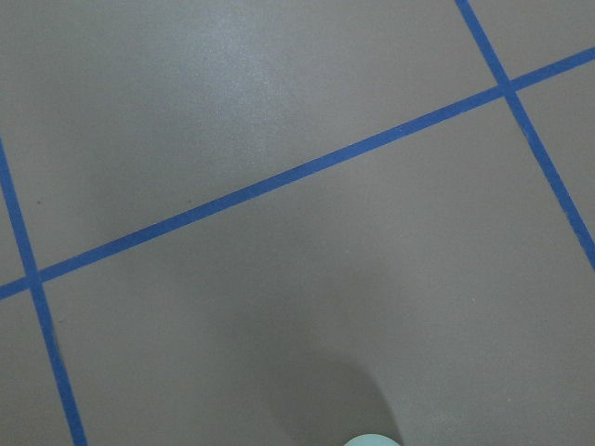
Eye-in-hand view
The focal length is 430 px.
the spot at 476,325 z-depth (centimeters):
31.5
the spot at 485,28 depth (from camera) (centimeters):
35.2
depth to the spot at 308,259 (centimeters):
32.7
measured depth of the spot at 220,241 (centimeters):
33.1
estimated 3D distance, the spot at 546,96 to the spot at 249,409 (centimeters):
33.3
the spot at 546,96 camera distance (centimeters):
34.1
